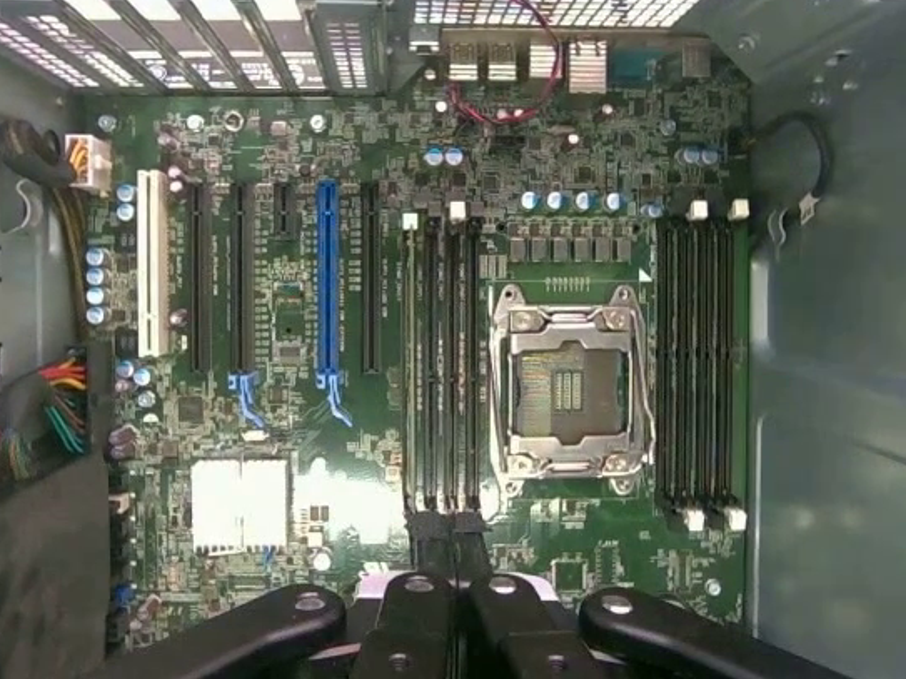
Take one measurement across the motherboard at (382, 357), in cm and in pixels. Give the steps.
Physical size ≈ 30.4 cm
Endpoints: (118, 369), (746, 341)
Size in the image = √((746 - 118)² + (369 - 341)²) = 629 px
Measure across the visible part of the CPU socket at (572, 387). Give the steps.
Physical size ≈ 8.3 cm
Endpoints: (572, 306), (572, 476)
Size in the image = 476 - 306 = 170 px
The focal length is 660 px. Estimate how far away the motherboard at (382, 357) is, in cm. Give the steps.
Depth = focal length × physical size / size in the image = 660 × 30.4 / 629 = 31.9 cm
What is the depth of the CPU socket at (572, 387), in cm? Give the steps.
Depth = focal length × physical size / size in the image = 660 × 8.3 / 170 = 32.2 cm
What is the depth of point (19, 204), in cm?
26.4
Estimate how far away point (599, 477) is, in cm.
32.1
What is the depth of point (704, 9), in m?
0.259
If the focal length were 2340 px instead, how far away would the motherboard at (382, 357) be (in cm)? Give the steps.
Depth = focal length × physical size / size in the image = 2340 × 30.4 / 629 = 113.1 cm
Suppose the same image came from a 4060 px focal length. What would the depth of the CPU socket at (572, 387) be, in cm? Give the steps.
Depth = focal length × physical size / size in the image = 4060 × 8.3 / 170 = 198.2 cm
